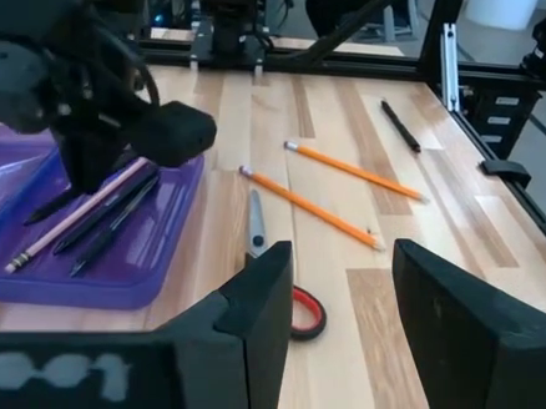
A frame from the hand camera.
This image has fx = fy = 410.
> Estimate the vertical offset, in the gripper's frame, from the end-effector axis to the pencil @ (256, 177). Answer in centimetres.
8.8cm down
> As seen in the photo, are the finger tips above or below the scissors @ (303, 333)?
above
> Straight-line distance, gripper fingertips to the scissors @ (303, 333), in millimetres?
about 212mm
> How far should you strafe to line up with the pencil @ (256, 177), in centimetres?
7.2cm to the left
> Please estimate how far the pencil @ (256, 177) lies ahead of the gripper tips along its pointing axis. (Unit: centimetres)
about 33.4cm
